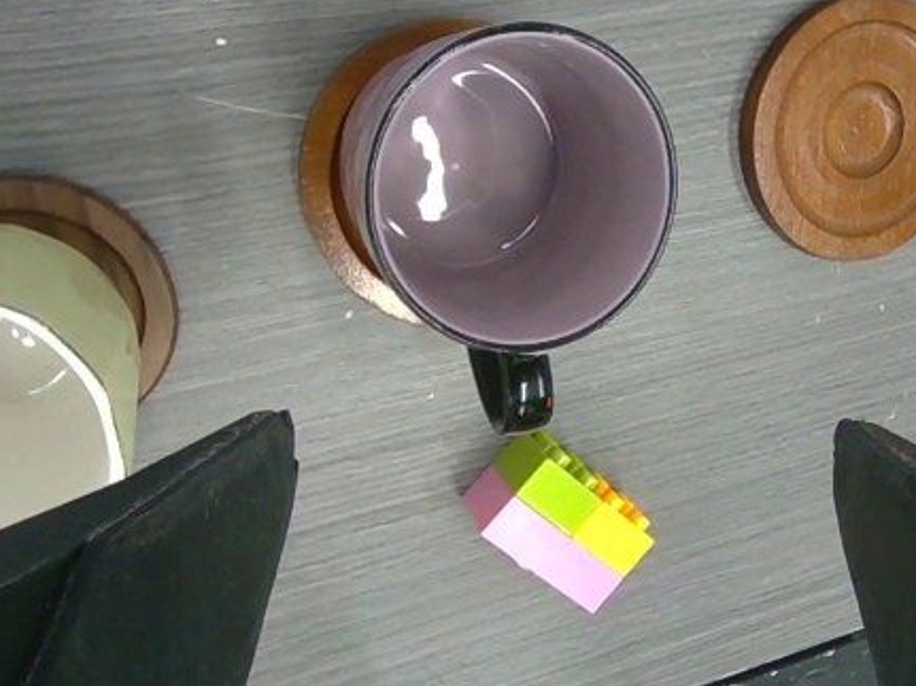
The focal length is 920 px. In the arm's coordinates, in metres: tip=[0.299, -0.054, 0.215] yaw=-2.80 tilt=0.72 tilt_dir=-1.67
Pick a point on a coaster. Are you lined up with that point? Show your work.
Coaster: at (855, 126)
Going straight down, the gripper lands at: (424, 298)
Gap right in the image ≈ 0.202 m
Gap up in the image ≈ 0.043 m
Image right, in the arm's axes = (cos(yaw), sin(yaw)) = (cos(-2.80), sin(-2.80)) = (-0.942, -0.335)
Image up, in the arm's axes = (-sin(yaw), cos(yaw)) = (0.335, -0.942)
Move = gap right × image right + gap up × image up = 0.202 × (-0.942, -0.335) + 0.043 × (0.335, -0.942) = (-0.176, -0.108) m
Goal = tip + move = (0.299, -0.054) + (-0.176, -0.108) = (0.123, -0.162) m
Distance to move = √((-0.176)² + (-0.108)²) = 0.206 m
Lined up (within 0.02 m)? 0.206 ≥ 0.02, so no
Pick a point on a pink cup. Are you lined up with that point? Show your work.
Pink cup: at (504, 143)
Going straight down, the gripper lands at: (424, 298)
Gap right in the image ≈ 0.049 m
Gap up in the image ≈ 0.037 m
Image right, in the arm's axes = (cos(yaw), sin(yaw)) = (cos(-2.80), sin(-2.80)) = (-0.942, -0.335)
Image up, in the arm's axes = (-sin(yaw), cos(yaw)) = (0.335, -0.942)
Move = gap right × image right + gap up × image up = 0.049 × (-0.942, -0.335) + 0.037 × (0.335, -0.942) = (-0.034, -0.051) m
Goal = tip + move = (0.299, -0.054) + (-0.034, -0.051) = (0.265, -0.105) m
Distance to move = √((-0.034)² + (-0.051)²) = 0.061 m
Lined up (within 0.02 m)? 0.061 ≥ 0.02, so no
